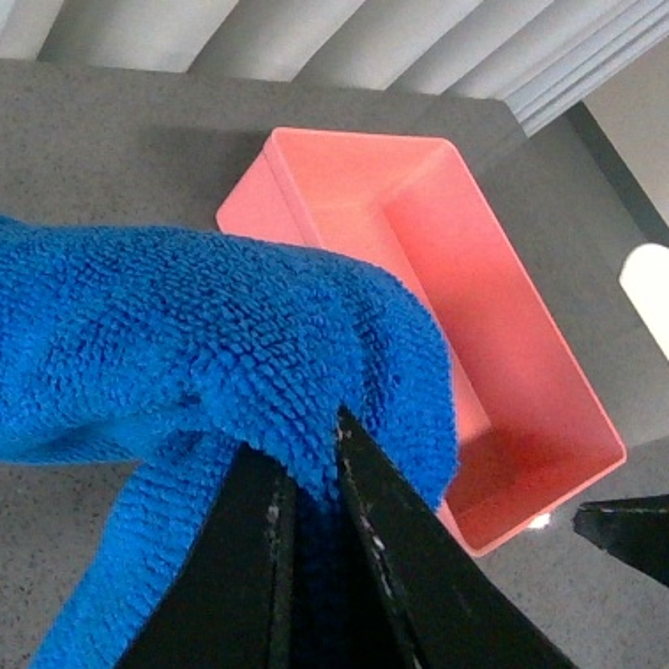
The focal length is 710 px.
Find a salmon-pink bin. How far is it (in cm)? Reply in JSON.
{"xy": [394, 202], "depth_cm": 73.6}
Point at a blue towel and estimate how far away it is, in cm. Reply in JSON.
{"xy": [9, 339], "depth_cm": 11.7}
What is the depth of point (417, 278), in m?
0.723
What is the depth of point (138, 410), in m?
0.101
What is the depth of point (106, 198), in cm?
55.2
